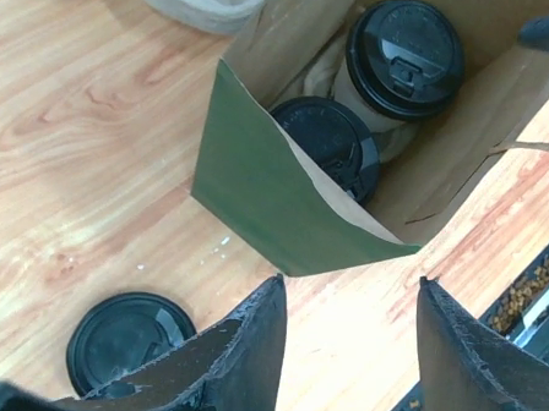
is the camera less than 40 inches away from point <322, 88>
yep
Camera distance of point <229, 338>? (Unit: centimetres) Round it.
~10 centimetres
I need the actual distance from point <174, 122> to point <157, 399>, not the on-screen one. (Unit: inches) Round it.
~16 inches
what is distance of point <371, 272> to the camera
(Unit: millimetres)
~479 millimetres
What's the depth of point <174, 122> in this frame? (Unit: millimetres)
~468 millimetres
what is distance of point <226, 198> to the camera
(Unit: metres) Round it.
~0.37 metres
